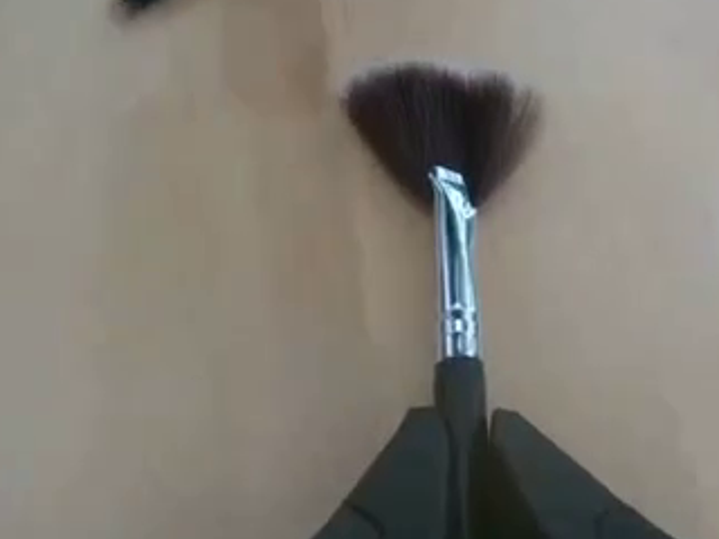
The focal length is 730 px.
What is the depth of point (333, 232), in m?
0.134
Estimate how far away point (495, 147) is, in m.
0.147
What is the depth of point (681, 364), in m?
0.130
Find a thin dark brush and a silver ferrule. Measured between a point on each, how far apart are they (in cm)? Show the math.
Thin dark brush: pixel (434, 115), depth ≈ 14.6 cm
Silver ferrule: pixel (454, 212), depth ≈ 13.4 cm
Offset across the image ≈ 2.1 cm
Depth offset = 14.6 − 13.4 = 1.2 cm
Distance = √(offset across the image² + depth offset²) = √(2.1² + 1.2²) = 2.4 cm
